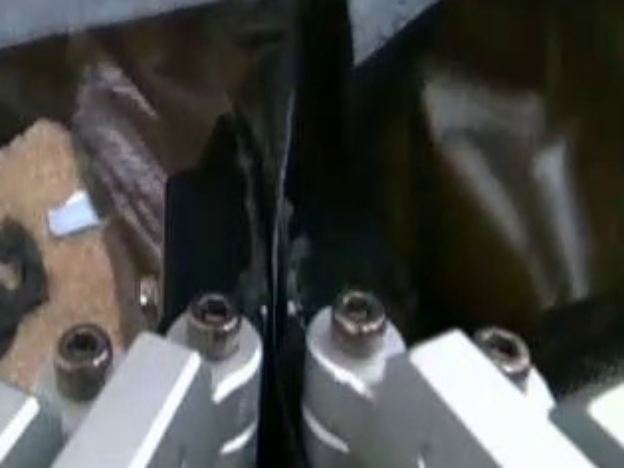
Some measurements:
| the surface at (4, 348) camera distance | 384 mm |
| camera range to the surface at (74, 234) | 430 mm |
| range to the surface at (40, 262) | 412 mm |
| 3D dist the surface at (74, 234) to the surface at (4, 348) | 76 mm |
| dist the surface at (16, 141) to the surface at (40, 262) | 82 mm |
| distance camera to the surface at (16, 141) | 445 mm |
